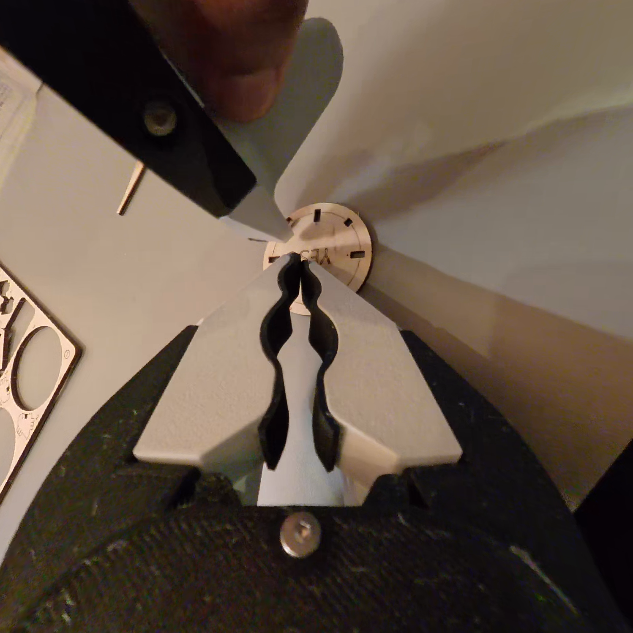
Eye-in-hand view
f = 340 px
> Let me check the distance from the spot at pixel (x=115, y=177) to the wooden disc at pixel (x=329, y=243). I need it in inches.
6.7 in
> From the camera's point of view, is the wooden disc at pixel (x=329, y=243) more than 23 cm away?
no
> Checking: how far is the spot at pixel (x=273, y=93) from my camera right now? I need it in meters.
0.079 m
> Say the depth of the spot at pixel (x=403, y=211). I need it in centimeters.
14.3 cm
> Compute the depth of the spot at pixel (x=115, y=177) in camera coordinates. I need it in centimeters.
22.3 cm
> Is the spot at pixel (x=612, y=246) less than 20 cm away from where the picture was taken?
yes
